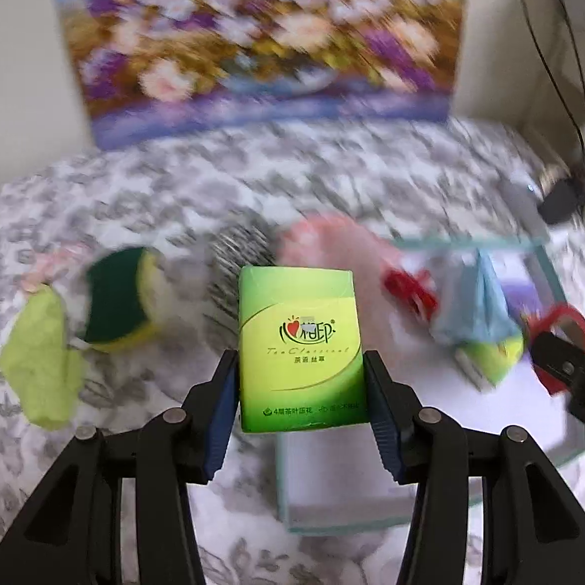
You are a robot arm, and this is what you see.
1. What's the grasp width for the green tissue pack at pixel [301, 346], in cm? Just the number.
4.5
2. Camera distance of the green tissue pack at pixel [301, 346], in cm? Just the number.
10.7
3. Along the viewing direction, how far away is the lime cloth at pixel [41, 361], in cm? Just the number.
22.1
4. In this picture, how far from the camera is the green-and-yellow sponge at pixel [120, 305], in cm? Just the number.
23.7
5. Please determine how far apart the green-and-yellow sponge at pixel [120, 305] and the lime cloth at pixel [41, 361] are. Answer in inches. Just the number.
4.8
